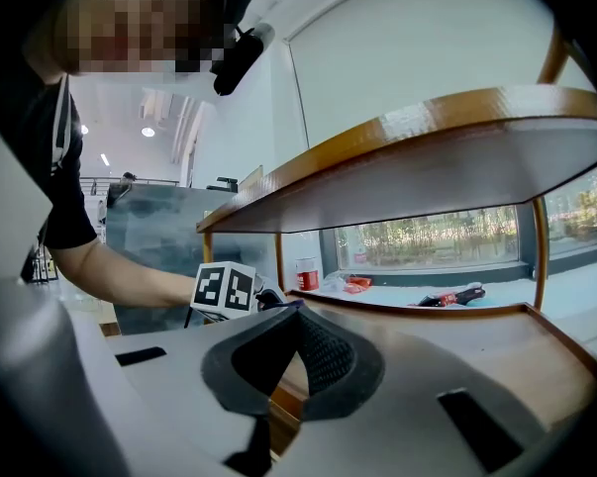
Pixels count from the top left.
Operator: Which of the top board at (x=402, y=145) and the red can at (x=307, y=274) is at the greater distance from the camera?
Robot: red can
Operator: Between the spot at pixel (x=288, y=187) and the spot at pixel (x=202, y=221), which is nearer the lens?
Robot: spot at pixel (x=288, y=187)
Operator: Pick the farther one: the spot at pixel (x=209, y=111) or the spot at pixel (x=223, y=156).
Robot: spot at pixel (x=209, y=111)
